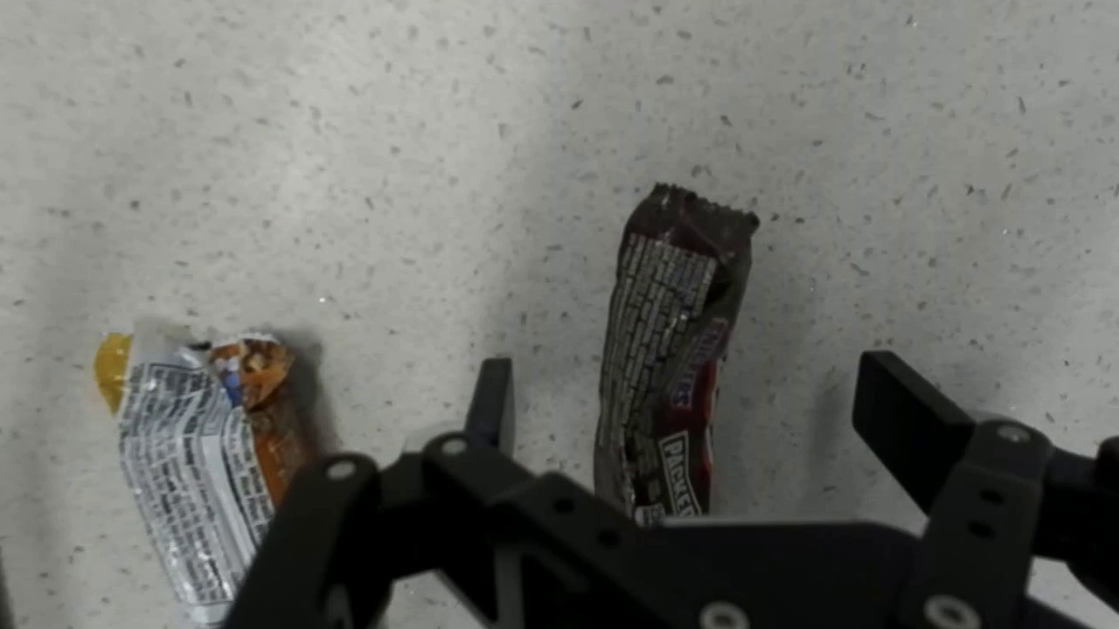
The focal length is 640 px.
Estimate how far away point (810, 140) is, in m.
0.158
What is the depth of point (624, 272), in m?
0.145
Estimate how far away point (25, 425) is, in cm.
17.6
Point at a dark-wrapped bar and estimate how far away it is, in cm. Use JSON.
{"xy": [663, 344], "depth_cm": 14.1}
